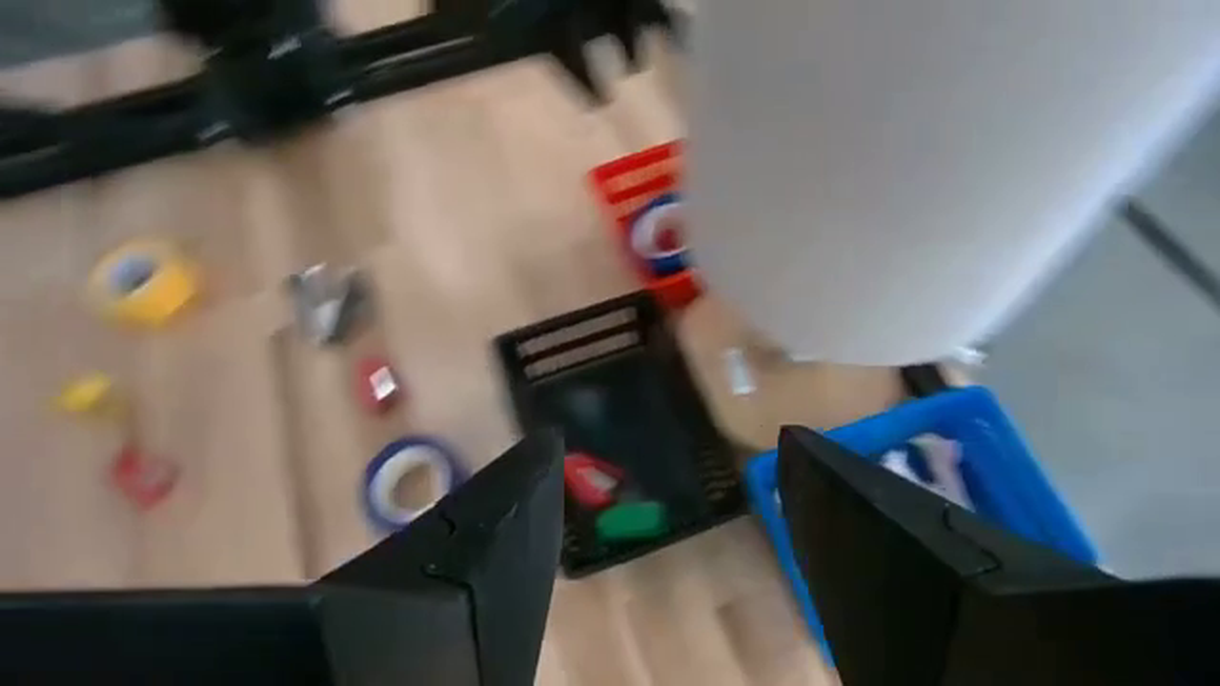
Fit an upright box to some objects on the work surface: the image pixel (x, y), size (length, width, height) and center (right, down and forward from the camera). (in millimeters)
1. silver metal part: [328, 302], [64, 56, 16], [-215, -32, 464] mm

